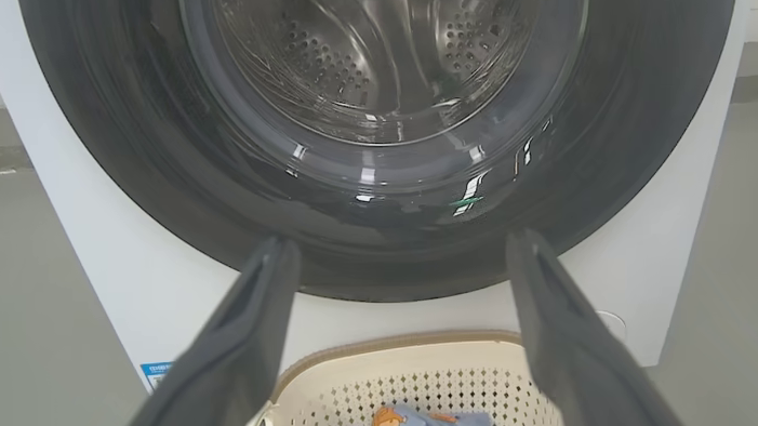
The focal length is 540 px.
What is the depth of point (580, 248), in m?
0.515
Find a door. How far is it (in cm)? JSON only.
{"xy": [105, 97], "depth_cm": 37.0}
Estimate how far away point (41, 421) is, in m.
0.613
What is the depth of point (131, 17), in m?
0.362
